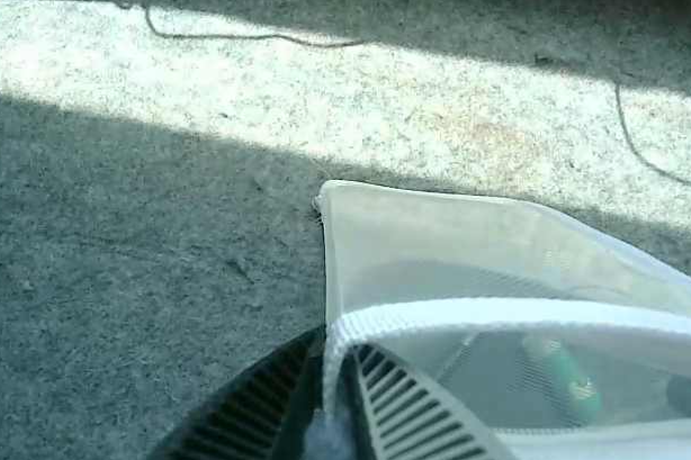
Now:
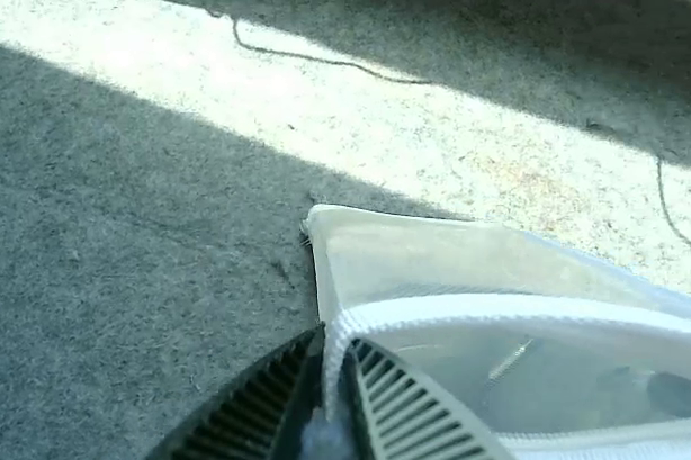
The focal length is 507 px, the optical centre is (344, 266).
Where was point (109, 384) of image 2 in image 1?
[85, 408]
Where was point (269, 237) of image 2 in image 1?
[220, 235]
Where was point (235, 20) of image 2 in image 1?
[147, 9]
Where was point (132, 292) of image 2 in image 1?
[91, 314]
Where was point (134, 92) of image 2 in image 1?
[55, 106]
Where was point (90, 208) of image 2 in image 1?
[33, 235]
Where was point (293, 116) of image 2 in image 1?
[224, 103]
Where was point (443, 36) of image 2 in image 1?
out of view
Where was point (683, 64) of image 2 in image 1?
out of view
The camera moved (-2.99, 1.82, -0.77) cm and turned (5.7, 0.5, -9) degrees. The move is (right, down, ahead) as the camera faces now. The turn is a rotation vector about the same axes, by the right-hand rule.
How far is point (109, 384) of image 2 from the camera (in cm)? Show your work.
Match in image 1: (85, 408)
Lens distortion: small
Without the rotation = (85, 408) rotated by (-5.7, -0.5, 9) degrees = (48, 420)
Parallax in x = 48 - 109 = -61 px
Pixels from centre = 48 - 344 = -296 px
Depth = (focal length * move right - pixels from centre * move ahead) / parallax = (507 * (-2.99) - (-296) * (-0.77)) / (-61) = (-1515.93 - 227.92) / (-61) = -1743.85 / (-61) = 28.6 cm
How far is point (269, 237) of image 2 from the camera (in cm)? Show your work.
Match in image 1: (220, 235)
Lens distortion: small
Without the rotation = (220, 235) rotated by (-5.7, -0.5, 9) degrees = (218, 266)
Parallax in x = 218 - 269 = -51 px
Pixels from centre = 218 - 344 = -126 px
Depth = (focal length * move right - pixels from centre * move ahead) / parallax = (507 * (-2.99) - (-126) * (-0.77)) / (-51) = (-1515.93 - 97.02) / (-51) = -1612.95 / (-51) = 31.6 cm
